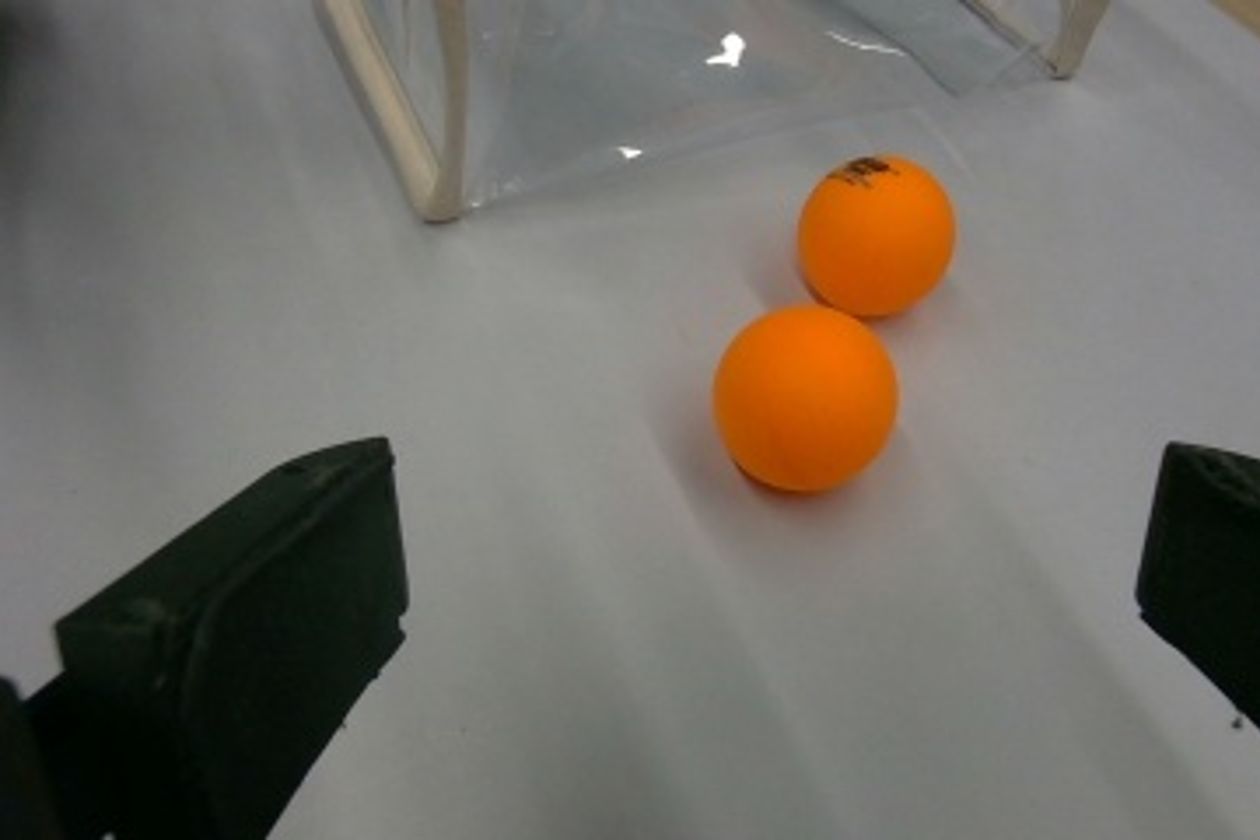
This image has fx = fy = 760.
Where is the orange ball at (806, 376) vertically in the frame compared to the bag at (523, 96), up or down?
down
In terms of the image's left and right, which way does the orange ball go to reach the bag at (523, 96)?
left
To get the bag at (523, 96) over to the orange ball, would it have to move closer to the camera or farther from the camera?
closer
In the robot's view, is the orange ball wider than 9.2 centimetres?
nope
